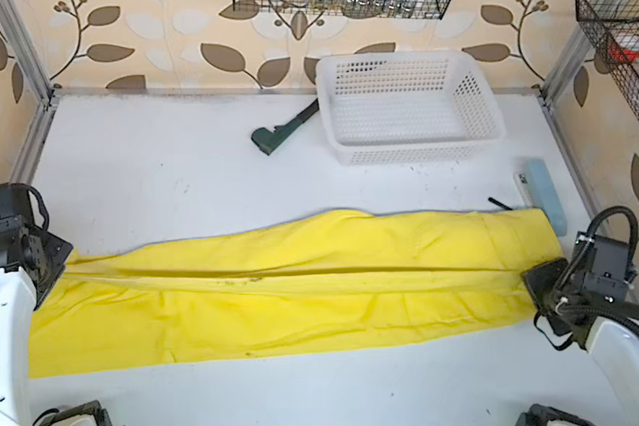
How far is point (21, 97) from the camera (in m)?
1.188
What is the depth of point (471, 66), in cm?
115.6
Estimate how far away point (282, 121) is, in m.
1.161
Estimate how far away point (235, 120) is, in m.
1.199
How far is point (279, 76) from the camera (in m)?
1.239
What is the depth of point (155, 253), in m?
0.968
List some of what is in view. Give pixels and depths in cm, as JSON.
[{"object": "red item in basket", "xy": [614, 50], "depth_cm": 83.6}, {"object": "dark green pipe wrench", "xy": [266, 139], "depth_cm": 113.1}, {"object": "white plastic laundry basket", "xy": [405, 107], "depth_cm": 120.7}]
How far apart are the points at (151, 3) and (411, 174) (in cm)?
63.7
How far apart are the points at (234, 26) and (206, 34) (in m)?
0.066
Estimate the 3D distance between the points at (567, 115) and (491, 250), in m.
0.511
